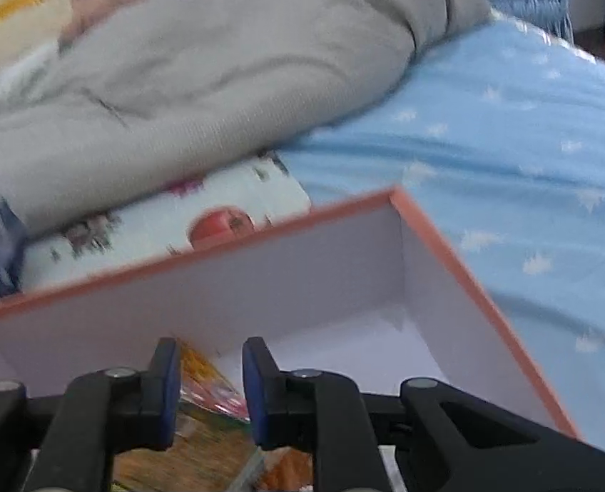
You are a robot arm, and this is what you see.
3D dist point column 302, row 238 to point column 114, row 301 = 14.4 centimetres.
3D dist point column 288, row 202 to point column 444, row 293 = 26.3 centimetres.
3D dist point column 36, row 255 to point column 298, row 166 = 32.4 centimetres.
